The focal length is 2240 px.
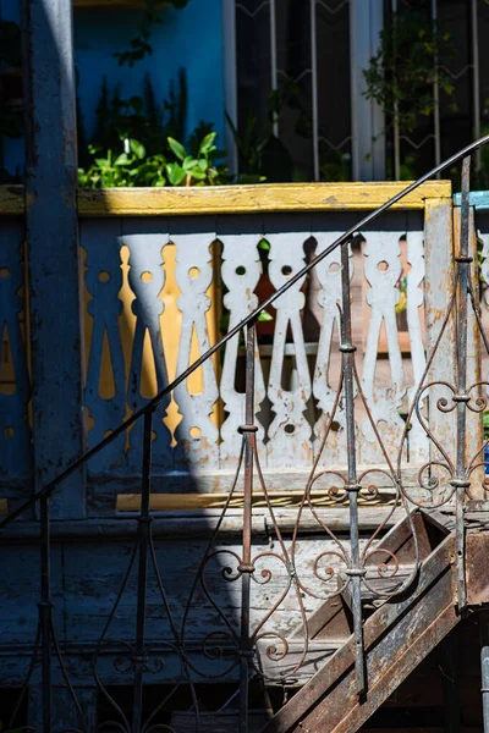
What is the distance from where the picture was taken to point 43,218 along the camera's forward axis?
8.41 m

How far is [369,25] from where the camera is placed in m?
13.3

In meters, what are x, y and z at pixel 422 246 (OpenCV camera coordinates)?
(0.67, -0.45, 8.48)

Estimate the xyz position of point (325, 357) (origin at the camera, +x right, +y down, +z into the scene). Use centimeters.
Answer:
(31, -3, 845)

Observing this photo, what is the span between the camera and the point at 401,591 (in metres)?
7.09

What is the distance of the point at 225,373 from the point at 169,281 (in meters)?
2.42

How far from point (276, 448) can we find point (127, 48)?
4.96 meters

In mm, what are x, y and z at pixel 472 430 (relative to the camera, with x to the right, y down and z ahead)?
(841, 237, 8281)

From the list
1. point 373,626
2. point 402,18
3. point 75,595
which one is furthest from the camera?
point 402,18

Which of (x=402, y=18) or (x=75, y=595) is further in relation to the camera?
(x=402, y=18)

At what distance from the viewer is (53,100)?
8461 millimetres

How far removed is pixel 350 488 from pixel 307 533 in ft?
4.64

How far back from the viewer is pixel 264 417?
36.8 ft

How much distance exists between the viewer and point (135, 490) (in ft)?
27.7

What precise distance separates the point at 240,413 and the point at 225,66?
5.04m

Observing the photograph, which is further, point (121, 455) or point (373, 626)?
point (121, 455)

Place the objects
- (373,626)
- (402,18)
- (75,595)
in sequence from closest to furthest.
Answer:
(373,626), (75,595), (402,18)

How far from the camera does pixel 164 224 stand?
8.55m

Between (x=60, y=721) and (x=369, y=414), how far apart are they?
5.68 ft

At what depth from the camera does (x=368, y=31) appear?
13258mm

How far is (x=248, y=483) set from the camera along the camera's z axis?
7.16 m

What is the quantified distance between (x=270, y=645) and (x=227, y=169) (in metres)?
5.47
